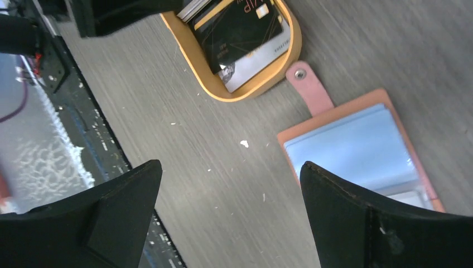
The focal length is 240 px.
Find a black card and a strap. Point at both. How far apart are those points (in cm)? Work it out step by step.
Black card: pixel (244, 26), depth ≈ 23.5 cm
Strap: pixel (301, 76), depth ≈ 21.5 cm
Offset across the image ≈ 7.4 cm
Depth offset = 23.5 − 21.5 = 2.0 cm
Total distance = √(offset across the image² + depth offset²) = √(7.4² + 2.0²) = 7.7 cm
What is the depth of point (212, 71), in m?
0.261
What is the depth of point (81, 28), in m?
0.164
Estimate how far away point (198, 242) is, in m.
0.335
